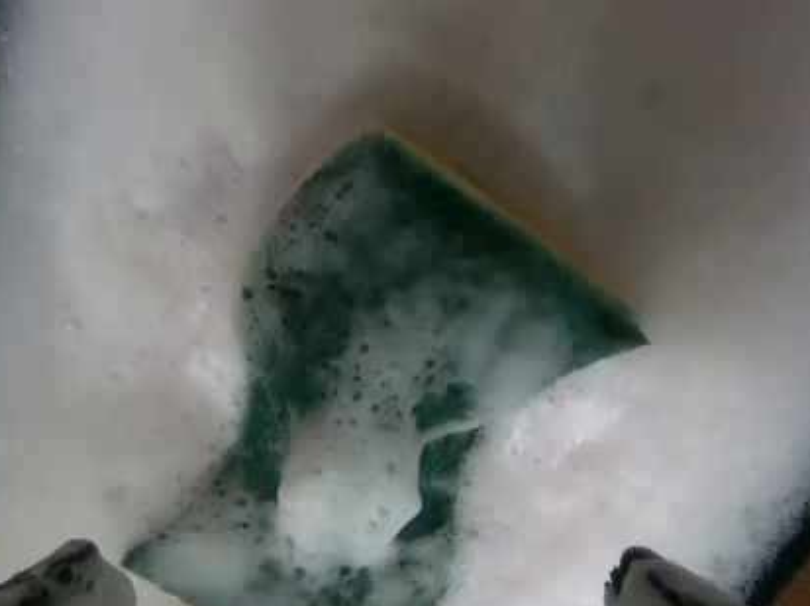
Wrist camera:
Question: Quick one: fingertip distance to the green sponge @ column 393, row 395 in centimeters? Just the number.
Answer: 5.0

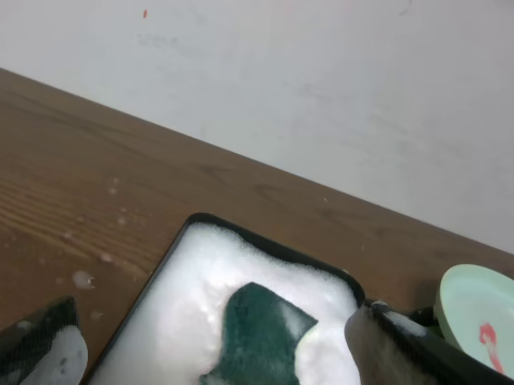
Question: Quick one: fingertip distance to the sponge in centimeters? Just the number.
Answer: 19.6

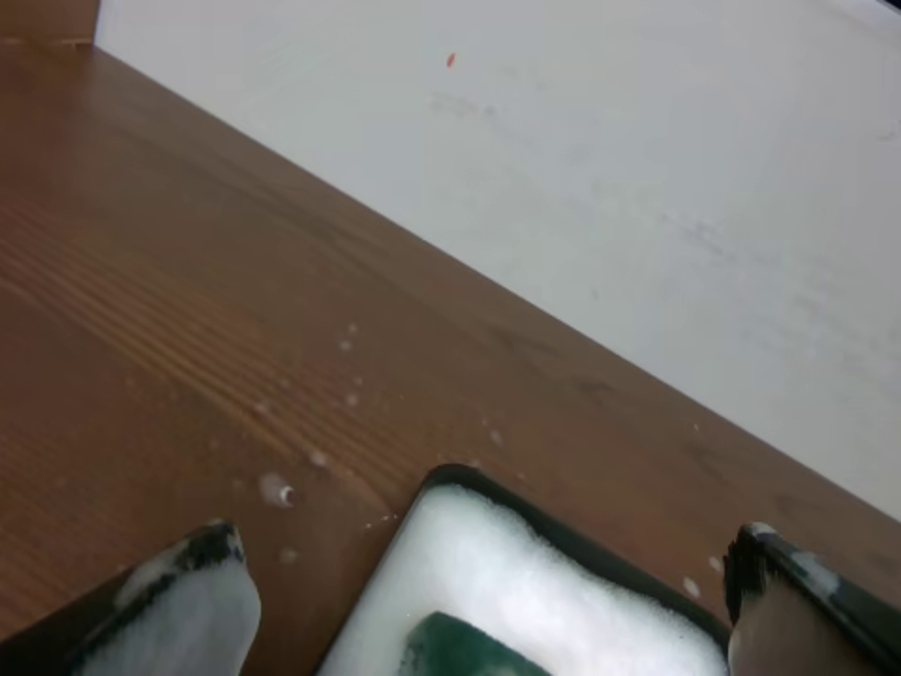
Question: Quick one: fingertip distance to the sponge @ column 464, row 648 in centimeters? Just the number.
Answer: 17.0

